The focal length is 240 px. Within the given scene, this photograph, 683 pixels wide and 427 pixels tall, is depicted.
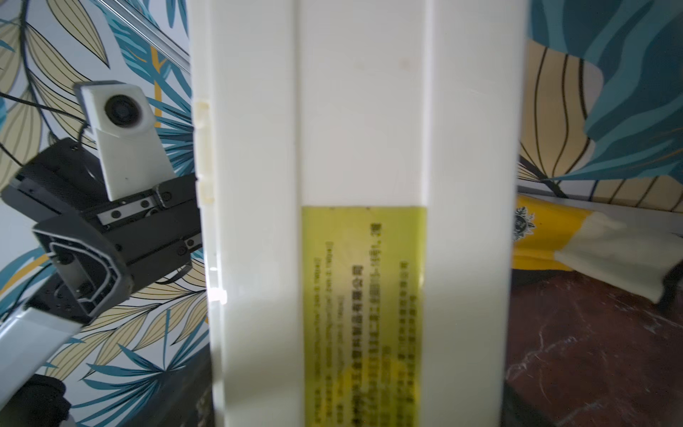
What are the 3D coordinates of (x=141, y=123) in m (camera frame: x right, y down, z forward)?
(-0.153, -0.064, 0.188)

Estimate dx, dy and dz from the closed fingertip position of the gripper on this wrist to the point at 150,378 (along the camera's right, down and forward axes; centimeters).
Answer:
(-54.5, 41.1, 60.7)

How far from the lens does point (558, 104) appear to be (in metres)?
0.211

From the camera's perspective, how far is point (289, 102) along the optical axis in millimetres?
54

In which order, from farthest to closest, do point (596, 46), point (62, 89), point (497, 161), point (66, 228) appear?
1. point (62, 89)
2. point (596, 46)
3. point (66, 228)
4. point (497, 161)

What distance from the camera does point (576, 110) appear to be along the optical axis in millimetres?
206

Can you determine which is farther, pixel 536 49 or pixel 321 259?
pixel 536 49

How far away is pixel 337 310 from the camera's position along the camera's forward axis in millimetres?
58

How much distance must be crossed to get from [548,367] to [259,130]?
0.319 m

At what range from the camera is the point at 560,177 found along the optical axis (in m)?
0.275

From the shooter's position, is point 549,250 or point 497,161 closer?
point 497,161

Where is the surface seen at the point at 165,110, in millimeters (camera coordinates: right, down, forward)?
(-438, -238, 615)

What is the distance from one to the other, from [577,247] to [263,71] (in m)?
0.313

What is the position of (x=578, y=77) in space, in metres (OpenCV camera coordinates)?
(0.188, -0.096, 0.185)

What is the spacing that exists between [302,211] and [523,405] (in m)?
0.073

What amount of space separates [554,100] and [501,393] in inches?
9.76

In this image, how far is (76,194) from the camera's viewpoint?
0.211 metres

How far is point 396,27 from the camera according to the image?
2.04 inches

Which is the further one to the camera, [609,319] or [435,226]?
[609,319]

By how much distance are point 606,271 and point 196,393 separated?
299mm

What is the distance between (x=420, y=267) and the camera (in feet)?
0.190

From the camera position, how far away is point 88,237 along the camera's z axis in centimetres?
13.9

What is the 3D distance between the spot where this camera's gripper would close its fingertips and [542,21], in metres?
0.241

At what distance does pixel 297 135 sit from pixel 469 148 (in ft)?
0.131

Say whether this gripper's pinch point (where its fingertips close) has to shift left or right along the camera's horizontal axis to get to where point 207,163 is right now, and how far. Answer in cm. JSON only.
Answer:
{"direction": "left", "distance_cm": 3.1}

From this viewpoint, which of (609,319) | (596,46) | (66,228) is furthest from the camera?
(609,319)

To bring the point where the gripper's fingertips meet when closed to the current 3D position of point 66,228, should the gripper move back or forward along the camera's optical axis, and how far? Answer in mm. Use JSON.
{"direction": "forward", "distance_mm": 49}
